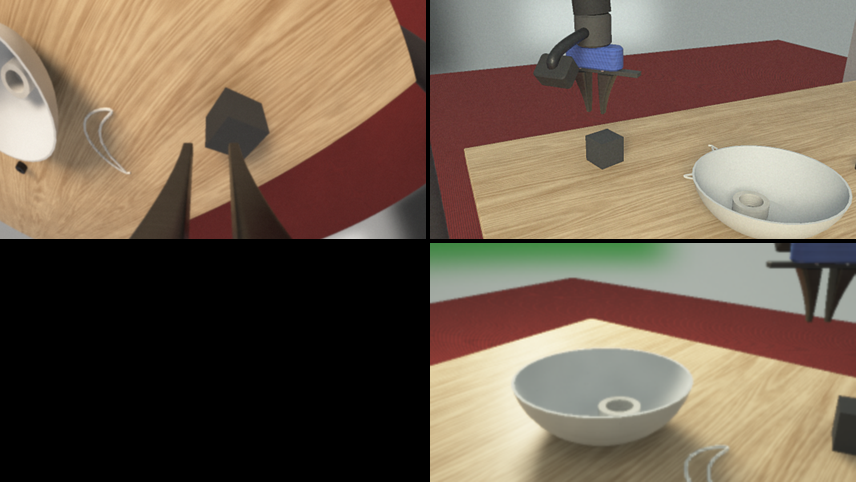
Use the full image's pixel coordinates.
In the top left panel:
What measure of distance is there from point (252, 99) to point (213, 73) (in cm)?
5.2

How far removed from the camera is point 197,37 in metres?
0.190

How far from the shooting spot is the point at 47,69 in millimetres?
202

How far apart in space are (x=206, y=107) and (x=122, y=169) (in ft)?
0.572

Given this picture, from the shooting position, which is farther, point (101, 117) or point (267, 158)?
point (267, 158)

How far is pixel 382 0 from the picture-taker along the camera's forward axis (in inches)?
6.00

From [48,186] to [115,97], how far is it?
13.40 inches

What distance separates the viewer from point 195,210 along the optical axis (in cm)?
41.4

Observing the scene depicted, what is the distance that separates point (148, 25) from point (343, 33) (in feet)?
0.604

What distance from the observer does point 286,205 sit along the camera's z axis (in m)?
2.387

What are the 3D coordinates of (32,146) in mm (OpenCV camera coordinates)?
(-238, 35, 228)

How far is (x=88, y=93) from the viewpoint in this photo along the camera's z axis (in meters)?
0.228

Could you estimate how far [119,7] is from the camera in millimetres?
167

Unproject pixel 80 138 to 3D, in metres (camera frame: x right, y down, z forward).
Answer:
(-0.186, 0.026, 0.277)

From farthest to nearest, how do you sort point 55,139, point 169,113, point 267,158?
point 267,158 → point 169,113 → point 55,139

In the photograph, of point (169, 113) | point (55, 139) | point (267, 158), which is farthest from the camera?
point (267, 158)

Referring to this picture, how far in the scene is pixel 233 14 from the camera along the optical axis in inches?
6.91

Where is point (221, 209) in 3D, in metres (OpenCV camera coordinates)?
(0.104, 1.016, 2.399)

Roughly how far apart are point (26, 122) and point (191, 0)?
0.266m

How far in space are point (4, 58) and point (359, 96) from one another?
0.435 meters

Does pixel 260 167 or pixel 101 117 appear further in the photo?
pixel 260 167

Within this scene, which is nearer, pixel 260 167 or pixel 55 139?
pixel 55 139

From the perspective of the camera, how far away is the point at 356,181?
212.8cm
